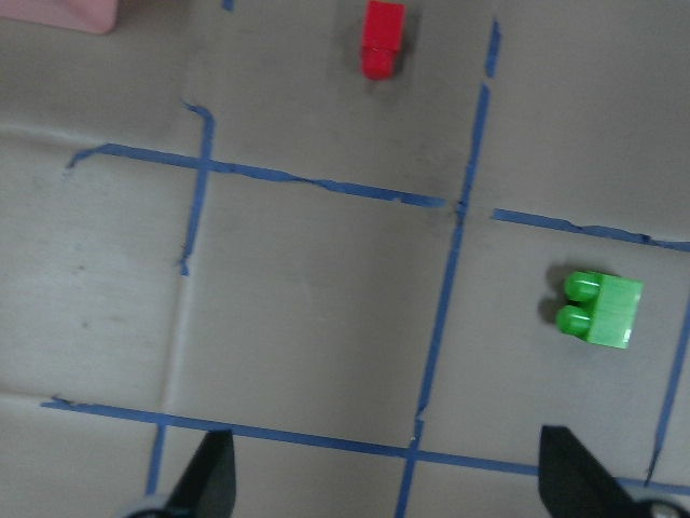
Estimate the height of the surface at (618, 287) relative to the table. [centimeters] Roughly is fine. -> It's 3 centimetres up.
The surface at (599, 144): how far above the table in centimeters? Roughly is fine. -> Its height is 0 centimetres.
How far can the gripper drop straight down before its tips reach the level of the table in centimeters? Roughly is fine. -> I'd estimate 31 centimetres.
